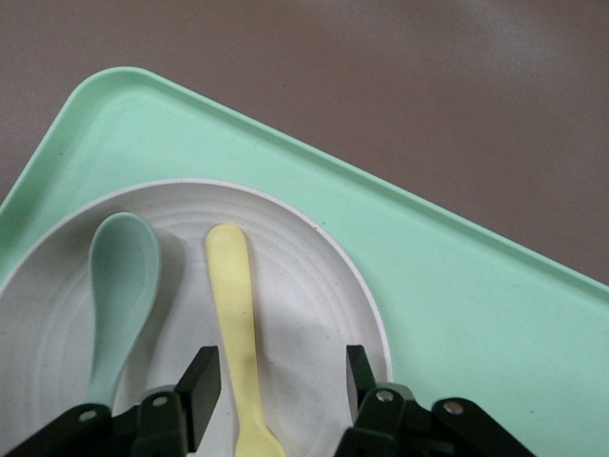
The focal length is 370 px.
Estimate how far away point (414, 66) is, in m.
0.228
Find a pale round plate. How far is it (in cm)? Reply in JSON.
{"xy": [314, 304], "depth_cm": 19.6}
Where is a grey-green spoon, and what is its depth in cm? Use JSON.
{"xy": [126, 249], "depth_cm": 18.0}
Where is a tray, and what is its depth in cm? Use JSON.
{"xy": [493, 324], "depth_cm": 20.2}
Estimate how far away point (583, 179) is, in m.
0.218
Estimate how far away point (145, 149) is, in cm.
21.6
